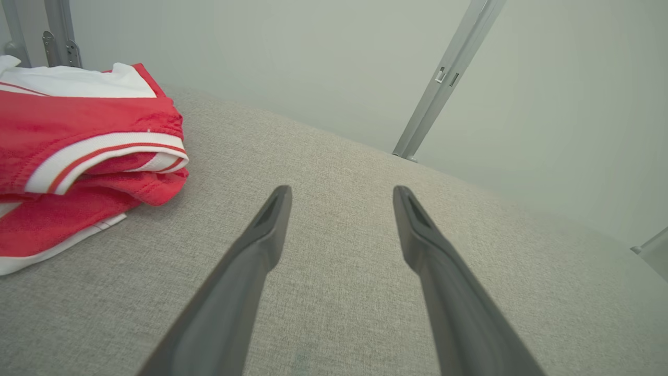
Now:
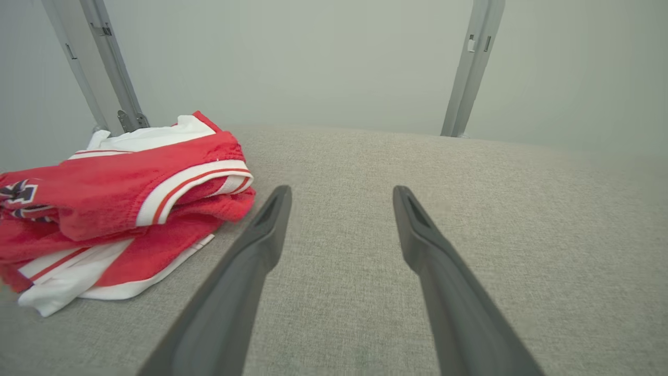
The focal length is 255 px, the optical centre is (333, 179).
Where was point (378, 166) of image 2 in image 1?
[329, 173]
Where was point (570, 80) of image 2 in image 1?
[511, 132]
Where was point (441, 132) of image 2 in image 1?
[393, 151]
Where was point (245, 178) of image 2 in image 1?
[178, 159]
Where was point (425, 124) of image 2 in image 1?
[382, 138]
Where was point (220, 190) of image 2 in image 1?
[144, 166]
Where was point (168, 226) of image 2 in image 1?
[66, 198]
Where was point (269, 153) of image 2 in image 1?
[216, 132]
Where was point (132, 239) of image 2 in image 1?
[15, 205]
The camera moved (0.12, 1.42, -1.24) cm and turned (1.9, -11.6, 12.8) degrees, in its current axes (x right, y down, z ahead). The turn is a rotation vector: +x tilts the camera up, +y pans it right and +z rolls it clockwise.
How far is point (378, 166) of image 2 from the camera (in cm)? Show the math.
In image 1: (329, 173)
Lens distortion: small
Corrected for the turn = (329, 173) rotated by (-1.9, 11.6, -12.8) degrees = (380, 177)
Disparity in y = 177 - 166 = 11 px
Pixels from centre = 177 - 179 = -2 px
Depth = (focal length * move down - pixels from centre * move ahead) / disparity = (255 * 1.42 - (-2) * (-1.24)) / 11 = (362.1 - 2.48) / 11 = 359.62 / 11 = 32.7 cm
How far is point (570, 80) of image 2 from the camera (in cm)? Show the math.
In image 1: (511, 132)
Lens distortion: too large to triangulate
Depth: about 61.2 cm
